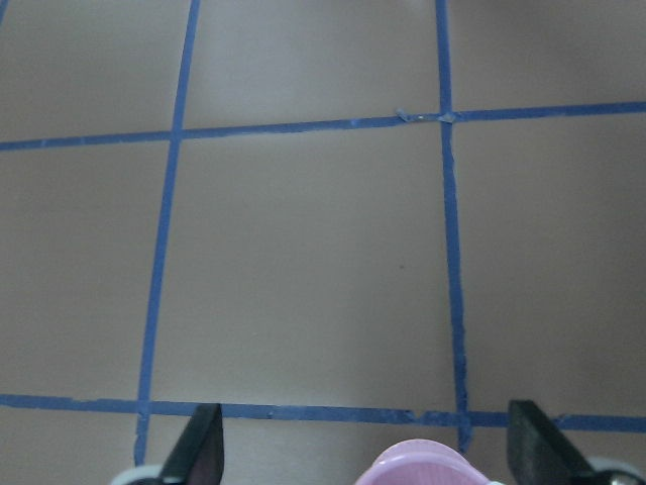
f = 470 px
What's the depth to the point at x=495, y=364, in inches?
13.1 in
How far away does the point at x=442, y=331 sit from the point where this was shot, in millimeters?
346 mm
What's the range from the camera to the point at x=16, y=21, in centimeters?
52.0 cm
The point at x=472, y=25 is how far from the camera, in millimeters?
419 mm
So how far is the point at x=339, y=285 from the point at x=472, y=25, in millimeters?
263 mm
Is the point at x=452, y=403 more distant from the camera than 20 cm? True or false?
true
